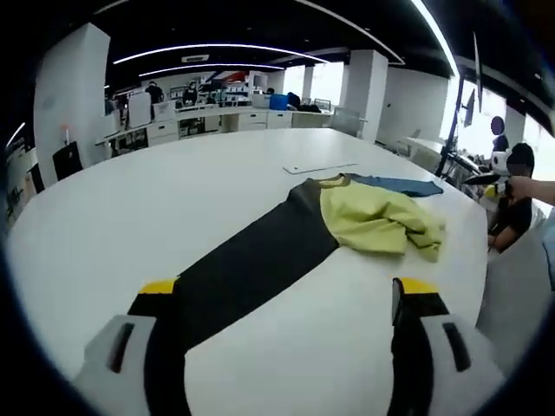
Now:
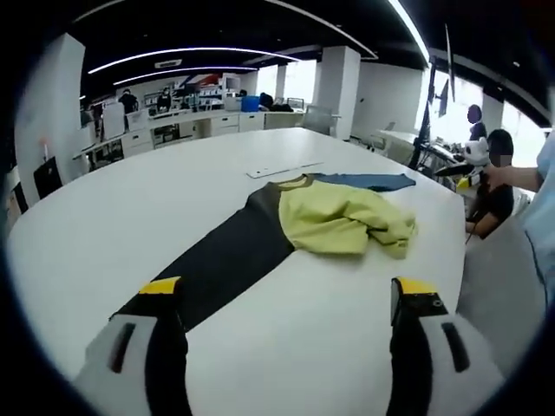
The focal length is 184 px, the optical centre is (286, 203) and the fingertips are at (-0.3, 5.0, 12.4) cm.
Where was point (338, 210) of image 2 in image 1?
[379, 210]
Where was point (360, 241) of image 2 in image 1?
[400, 242]
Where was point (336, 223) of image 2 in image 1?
[376, 223]
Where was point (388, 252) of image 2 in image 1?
[422, 255]
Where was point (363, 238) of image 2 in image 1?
[402, 239]
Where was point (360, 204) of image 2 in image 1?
[399, 206]
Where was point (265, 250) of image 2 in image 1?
[311, 245]
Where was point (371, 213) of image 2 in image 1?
[410, 215]
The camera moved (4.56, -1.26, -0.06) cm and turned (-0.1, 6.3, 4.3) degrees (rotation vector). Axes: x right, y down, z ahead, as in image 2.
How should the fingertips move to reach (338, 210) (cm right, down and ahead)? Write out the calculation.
Match in image 1: (379, 210)
Lens distortion: too large to triangulate
Depth ≈ 34.8 cm
Right of the camera ≈ 10.2 cm
Down from the camera ≈ 1.3 cm
Offset = (right, down, depth) − fingertips = (10.2, 1.3, 34.8) − (-0.3, 5.0, 12.4) = (10.5, -3.7, 22.4) cm
Would the fingertips close on that exact spot? no
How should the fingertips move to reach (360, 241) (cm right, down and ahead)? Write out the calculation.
Match in image 1: (400, 242)
Lens distortion: too large to triangulate
Depth ≈ 28.7 cm
Right of the camera ≈ 12.5 cm
Down from the camera ≈ 6.4 cm
Offset = (right, down, depth) − fingertips = (12.5, 6.4, 28.7) − (-0.3, 5.0, 12.4) = (12.8, 1.4, 16.3) cm
Would the fingertips close on that exact spot? no
